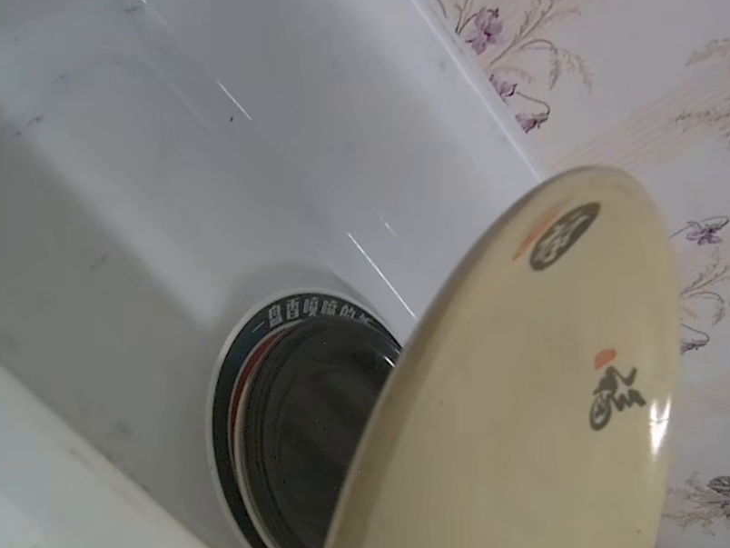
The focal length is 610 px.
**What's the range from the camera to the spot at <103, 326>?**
31.8 cm or so.

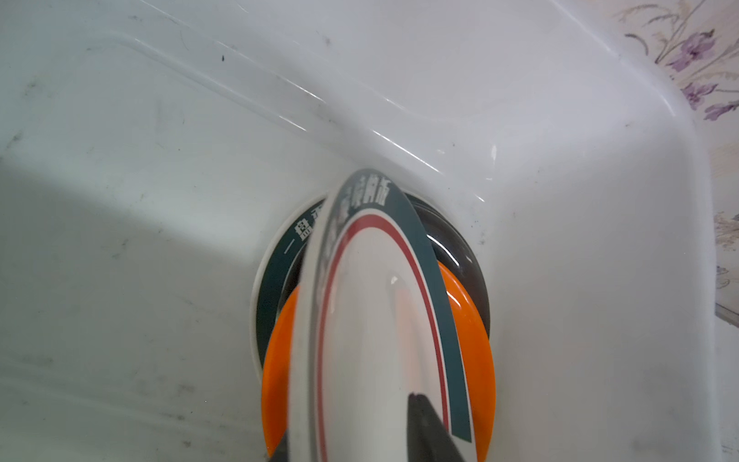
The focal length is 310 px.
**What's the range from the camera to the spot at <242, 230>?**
21.0 cm or so.

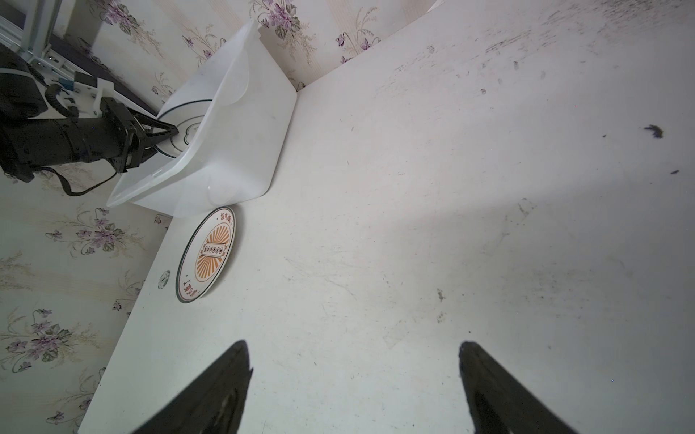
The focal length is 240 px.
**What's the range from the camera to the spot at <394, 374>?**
21.3 cm or so.

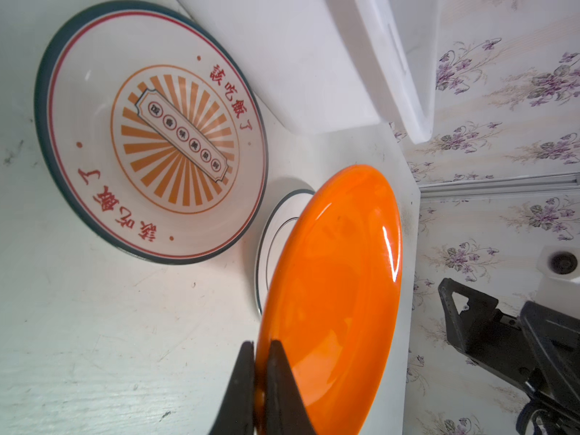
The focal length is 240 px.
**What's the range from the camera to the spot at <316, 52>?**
19.3 cm or so.

